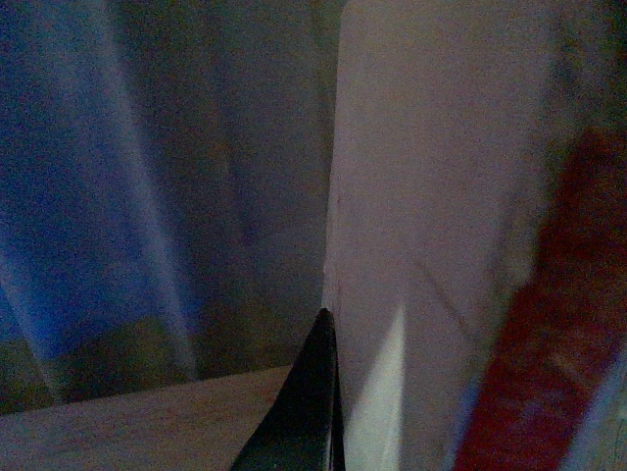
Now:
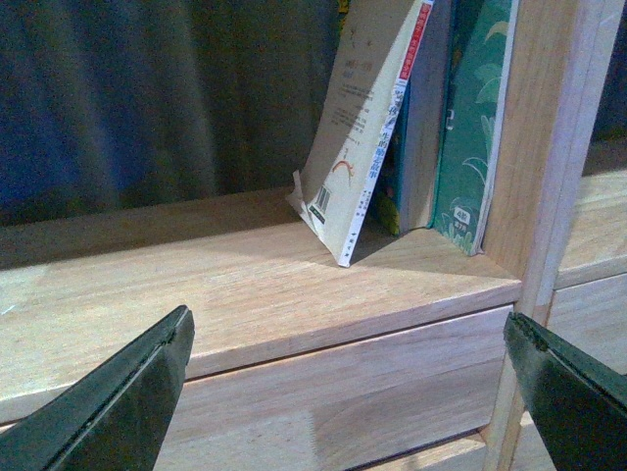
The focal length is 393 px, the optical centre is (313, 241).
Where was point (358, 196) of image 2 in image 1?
out of view
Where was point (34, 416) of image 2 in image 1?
on the gripper
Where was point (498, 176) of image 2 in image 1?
out of view
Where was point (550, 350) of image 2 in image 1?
on the gripper
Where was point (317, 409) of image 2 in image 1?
out of view
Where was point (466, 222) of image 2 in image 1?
out of view
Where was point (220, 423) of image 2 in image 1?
out of view
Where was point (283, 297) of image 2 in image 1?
out of view
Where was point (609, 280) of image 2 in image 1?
out of view
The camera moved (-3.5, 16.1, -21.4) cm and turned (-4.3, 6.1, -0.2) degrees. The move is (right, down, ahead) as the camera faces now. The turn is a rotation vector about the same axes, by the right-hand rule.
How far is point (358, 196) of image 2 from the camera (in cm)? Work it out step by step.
Same point in image 1: out of view, so can't triangulate
Estimated depth ≈ 29.5 cm
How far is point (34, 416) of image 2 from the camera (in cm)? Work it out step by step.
Same point in image 1: it moves with the camera, so can't triangulate
Estimated depth ≈ 6.5 cm
